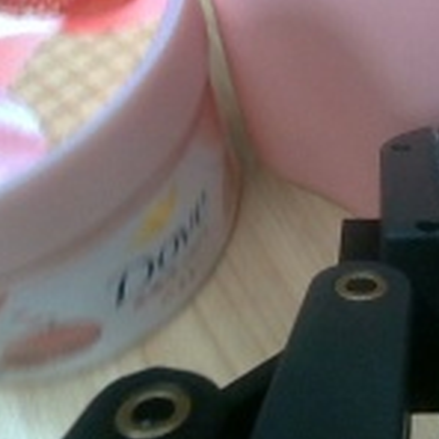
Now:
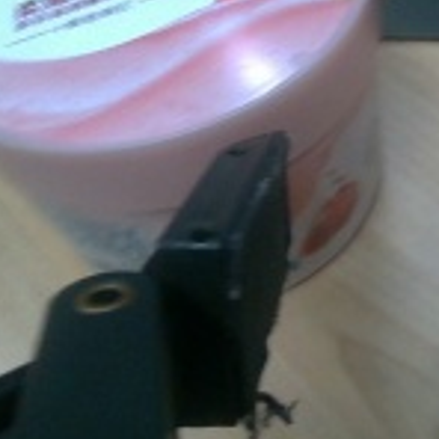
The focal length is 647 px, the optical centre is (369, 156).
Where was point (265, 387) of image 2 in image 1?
out of view
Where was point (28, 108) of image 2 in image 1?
out of view
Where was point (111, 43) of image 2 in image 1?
moved
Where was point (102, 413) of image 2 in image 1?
on the gripper
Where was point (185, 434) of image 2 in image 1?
out of view
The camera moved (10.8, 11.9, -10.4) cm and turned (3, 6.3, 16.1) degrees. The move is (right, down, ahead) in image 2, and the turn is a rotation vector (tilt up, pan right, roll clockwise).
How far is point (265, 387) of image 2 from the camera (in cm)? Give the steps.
Same point in image 1: out of view, so can't triangulate
Depth by eye ≈ 15.2 cm
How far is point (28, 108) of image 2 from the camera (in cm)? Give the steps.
Same point in image 1: out of view, so can't triangulate
Depth by eye ≈ 11.5 cm
